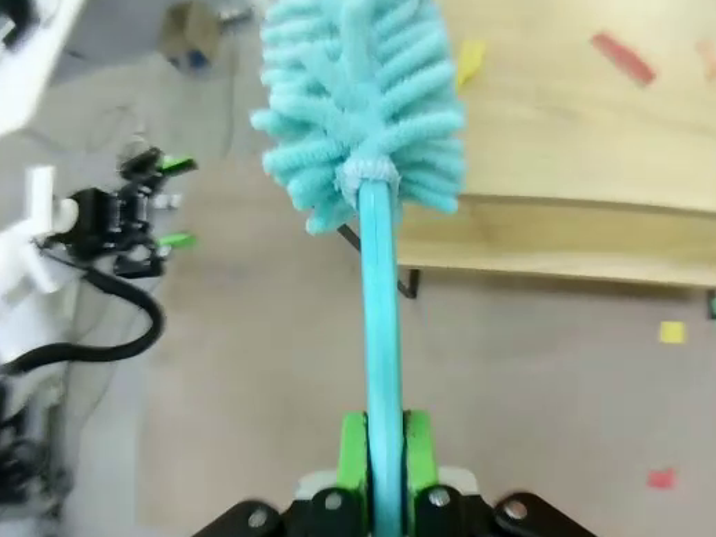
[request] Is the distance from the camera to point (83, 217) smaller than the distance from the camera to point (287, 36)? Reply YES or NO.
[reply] NO.
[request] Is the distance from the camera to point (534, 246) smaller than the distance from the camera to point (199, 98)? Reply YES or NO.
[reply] YES.
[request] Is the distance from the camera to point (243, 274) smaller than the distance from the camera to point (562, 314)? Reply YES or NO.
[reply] NO.
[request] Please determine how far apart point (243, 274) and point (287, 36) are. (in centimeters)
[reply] approx 62.0cm
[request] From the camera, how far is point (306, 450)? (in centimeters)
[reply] That's 64.3cm.
